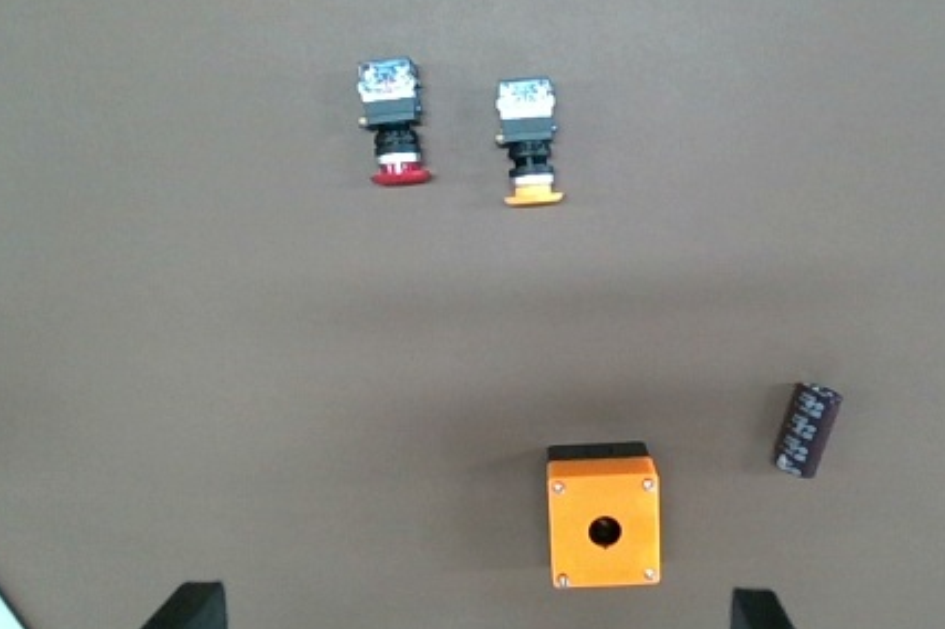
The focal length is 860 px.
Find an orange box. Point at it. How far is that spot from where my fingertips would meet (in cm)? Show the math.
Where the fingertips would meet: pixel (487, 610), depth ~ 16.4 cm
Orange box: pixel (605, 488), depth ~ 56.1 cm
Forward = object depth - fingertip depth = 56.1 - 16.4 = 39.7 cm
Right of the fingertips ~ 5.1 cm
Down from the fingertips ~ 6.5 cm
Distance = sqrt(forward**2 + right**2 + down**2) = sqrt(39.7**2 + 5.1**2 + 6.5**2) = 40.6 cm
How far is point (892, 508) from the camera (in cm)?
63.0
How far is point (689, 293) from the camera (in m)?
0.599
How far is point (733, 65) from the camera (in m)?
0.570
